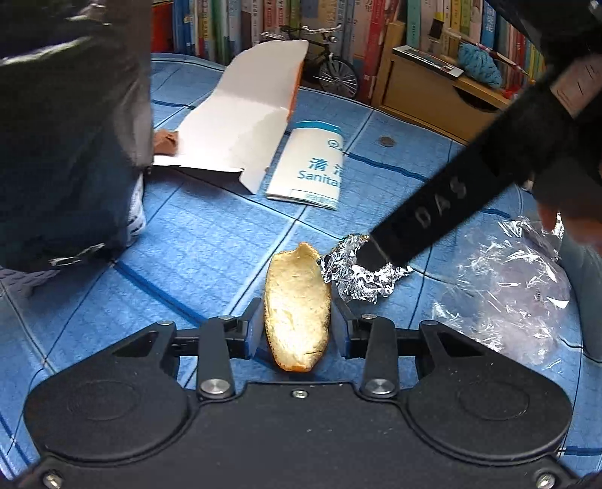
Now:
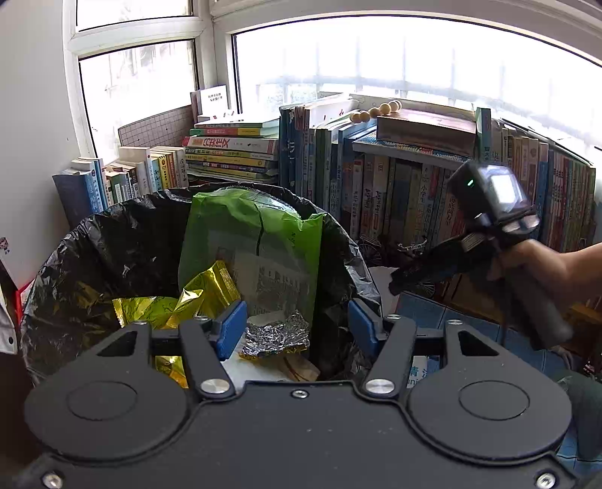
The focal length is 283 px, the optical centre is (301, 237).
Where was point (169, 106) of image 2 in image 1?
out of view
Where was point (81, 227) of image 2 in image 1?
out of view
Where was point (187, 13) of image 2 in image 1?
out of view
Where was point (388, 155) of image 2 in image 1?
out of view
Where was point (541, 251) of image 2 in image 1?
out of view
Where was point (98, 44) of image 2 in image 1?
out of view
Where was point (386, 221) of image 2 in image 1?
[293, 16]
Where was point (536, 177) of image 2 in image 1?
out of view
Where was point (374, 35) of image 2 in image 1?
out of view
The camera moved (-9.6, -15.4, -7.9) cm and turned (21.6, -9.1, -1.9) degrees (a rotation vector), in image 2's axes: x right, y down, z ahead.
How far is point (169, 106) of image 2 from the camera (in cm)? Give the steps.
In image 1: out of view, so can't triangulate
Estimated depth: about 69.6 cm
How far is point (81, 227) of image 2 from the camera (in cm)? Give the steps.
In image 1: out of view, so can't triangulate
Estimated depth: about 22.6 cm
